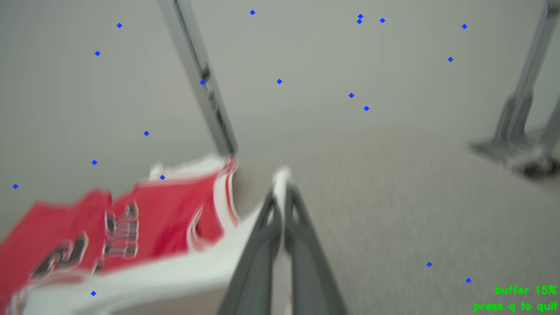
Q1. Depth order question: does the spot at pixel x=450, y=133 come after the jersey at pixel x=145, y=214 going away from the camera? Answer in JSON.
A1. {"result": true}

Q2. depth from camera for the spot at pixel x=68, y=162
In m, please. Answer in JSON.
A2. {"result_m": 0.640}

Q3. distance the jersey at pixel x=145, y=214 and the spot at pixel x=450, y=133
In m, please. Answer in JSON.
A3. {"result_m": 0.945}

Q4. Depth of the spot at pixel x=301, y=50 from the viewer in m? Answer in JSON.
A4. {"result_m": 0.576}

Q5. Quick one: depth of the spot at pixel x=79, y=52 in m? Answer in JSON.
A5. {"result_m": 0.509}

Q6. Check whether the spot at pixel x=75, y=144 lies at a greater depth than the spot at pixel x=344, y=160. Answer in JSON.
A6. {"result": true}

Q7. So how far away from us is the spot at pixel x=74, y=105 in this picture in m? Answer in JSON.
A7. {"result_m": 0.567}

